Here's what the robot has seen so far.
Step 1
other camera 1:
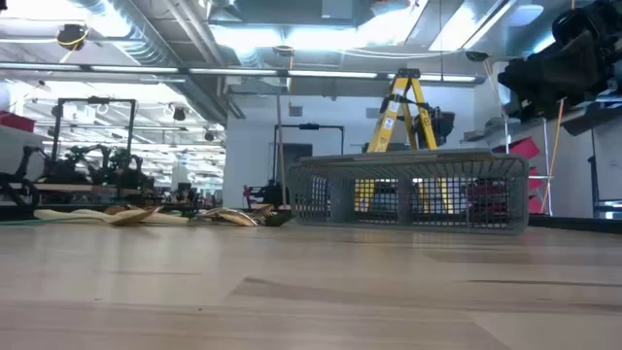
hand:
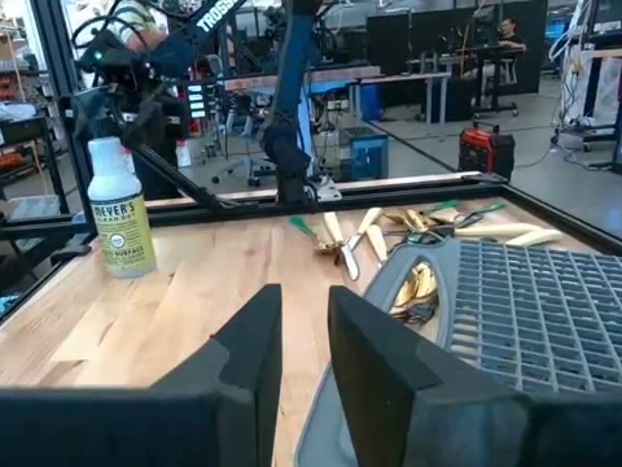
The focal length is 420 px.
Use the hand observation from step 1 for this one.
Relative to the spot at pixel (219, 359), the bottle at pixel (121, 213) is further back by 0.449 metres.
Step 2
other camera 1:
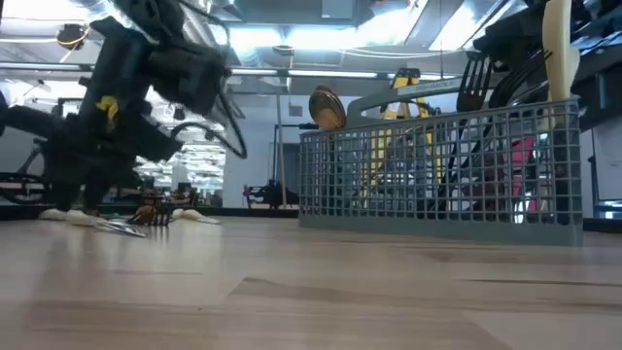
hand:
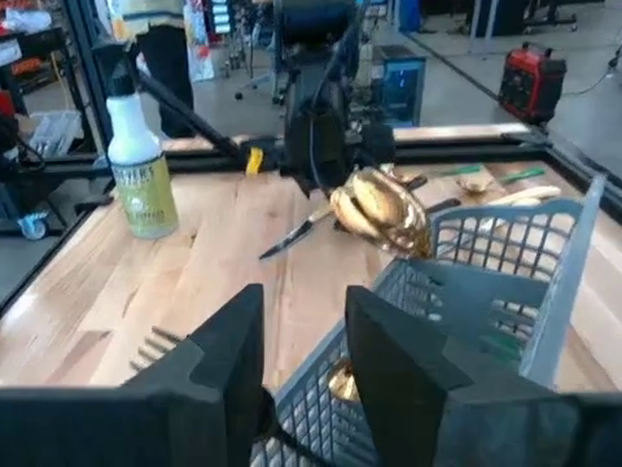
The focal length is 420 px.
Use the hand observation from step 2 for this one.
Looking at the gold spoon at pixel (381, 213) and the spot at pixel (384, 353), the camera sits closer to the spot at pixel (384, 353).
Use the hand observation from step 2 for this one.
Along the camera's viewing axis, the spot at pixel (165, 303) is 0.444 metres out.
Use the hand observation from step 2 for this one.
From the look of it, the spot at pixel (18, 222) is 1.772 metres from the camera.
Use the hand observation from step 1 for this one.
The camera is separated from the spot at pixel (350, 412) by 0.088 metres.
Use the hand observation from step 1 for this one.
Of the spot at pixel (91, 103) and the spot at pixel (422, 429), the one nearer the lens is the spot at pixel (422, 429).
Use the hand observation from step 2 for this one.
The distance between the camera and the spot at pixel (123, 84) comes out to 0.463 metres.
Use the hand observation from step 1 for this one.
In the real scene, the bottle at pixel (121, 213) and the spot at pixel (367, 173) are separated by 2.355 metres, point to point.
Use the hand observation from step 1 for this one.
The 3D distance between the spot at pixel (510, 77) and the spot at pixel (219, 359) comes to 5.907 metres.
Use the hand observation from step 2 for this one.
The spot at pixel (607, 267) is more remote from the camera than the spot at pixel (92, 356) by 0.103 metres.
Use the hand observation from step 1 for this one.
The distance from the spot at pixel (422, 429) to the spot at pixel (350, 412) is 0.032 metres.
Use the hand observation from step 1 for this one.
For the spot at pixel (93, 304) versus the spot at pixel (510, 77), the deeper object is the spot at pixel (510, 77).
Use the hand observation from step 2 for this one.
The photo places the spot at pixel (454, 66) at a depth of 4.101 metres.
